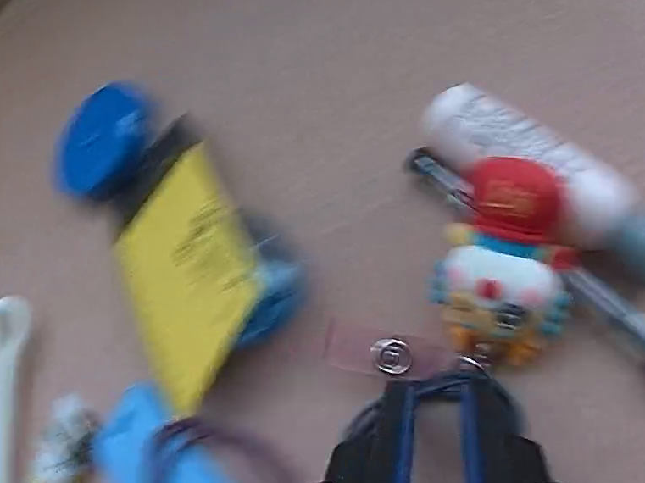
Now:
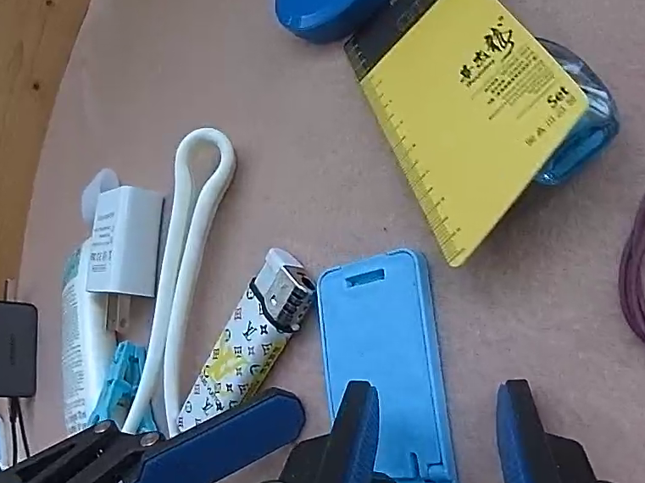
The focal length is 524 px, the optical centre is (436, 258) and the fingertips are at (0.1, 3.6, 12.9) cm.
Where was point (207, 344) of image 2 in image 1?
[28, 476]
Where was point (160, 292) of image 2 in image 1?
out of view
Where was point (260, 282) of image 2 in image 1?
[63, 422]
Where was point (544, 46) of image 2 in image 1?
[246, 221]
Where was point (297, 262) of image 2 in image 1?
[88, 406]
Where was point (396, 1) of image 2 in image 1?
[144, 169]
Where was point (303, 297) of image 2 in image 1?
[93, 436]
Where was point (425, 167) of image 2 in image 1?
[155, 336]
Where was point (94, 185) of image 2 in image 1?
out of view
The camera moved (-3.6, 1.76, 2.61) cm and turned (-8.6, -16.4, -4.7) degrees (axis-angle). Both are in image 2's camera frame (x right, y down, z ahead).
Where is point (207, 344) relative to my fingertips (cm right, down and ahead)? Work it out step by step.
Match in image 1: (28, 476)
Lens distortion: too large to triangulate
Estimated depth ~ 17.6 cm
Right of the camera ~ -8.3 cm
Down from the camera ~ 3.1 cm
From the fingertips = (right, down, depth) - fingertips = (-8.3, 3.1, 17.6) - (0.1, 3.6, 12.9) = (-8.4, -0.5, 4.7) cm
Is that point where the fingertips would close? no
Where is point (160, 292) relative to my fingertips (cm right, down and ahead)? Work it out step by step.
Match in image 1: out of view, so can't triangulate
Estimated depth ~ 17.5 cm
Right of the camera ~ -10.2 cm
Down from the camera ~ 1.3 cm
From the fingertips = (right, down, depth) - fingertips = (-10.2, 1.3, 17.5) - (0.1, 3.6, 12.9) = (-10.3, -2.3, 4.6) cm
Is that point where the fingertips would close? no
